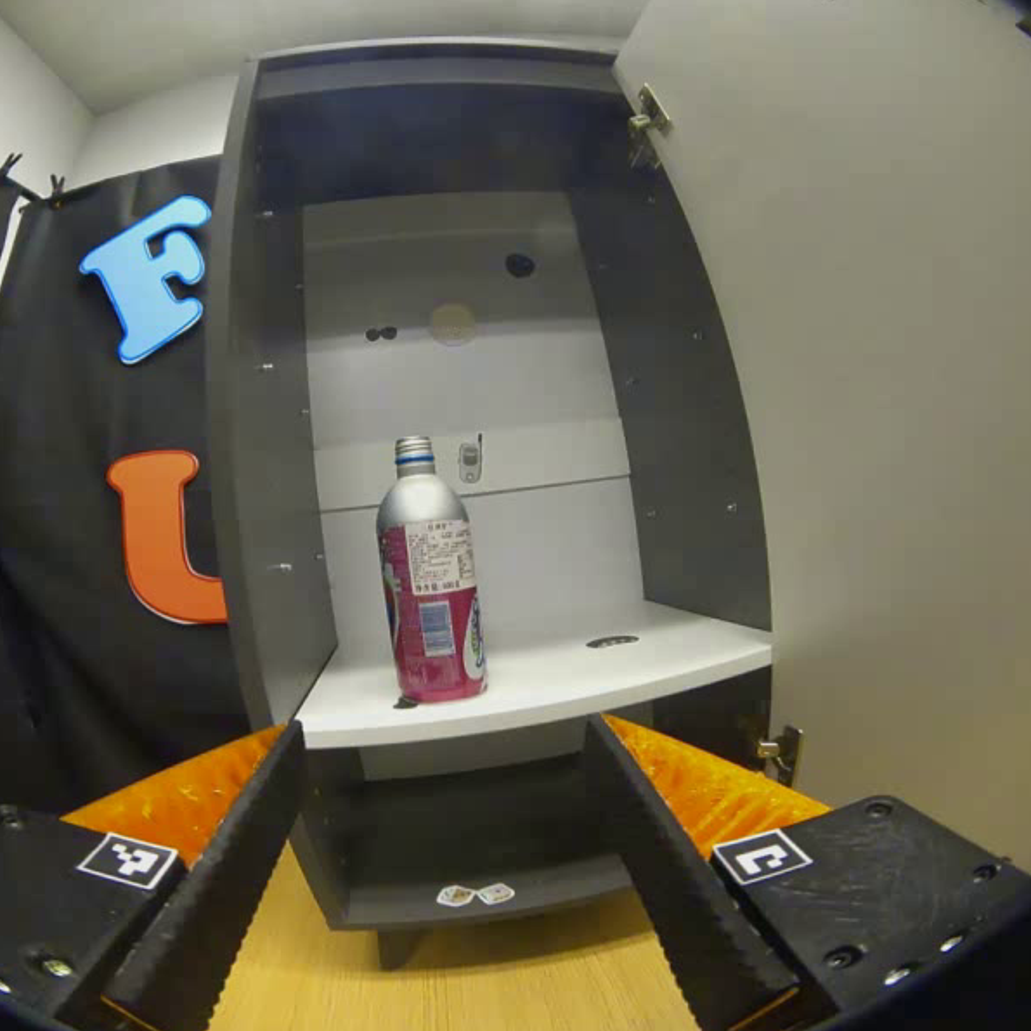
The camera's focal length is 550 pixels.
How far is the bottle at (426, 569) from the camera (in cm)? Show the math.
Physical span ≈ 5.8 cm
Edge pixels: (382, 575), (474, 564)
Span in pixels = sqrt((474 - 382)^2 + (575 - 564)^2) = 93 px
Depth = focal length * physical span / span in pixels = 550 * 5.8 / 93 = 34.3 cm
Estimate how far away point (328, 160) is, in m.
0.485
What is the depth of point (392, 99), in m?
0.380
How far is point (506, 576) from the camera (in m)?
0.570
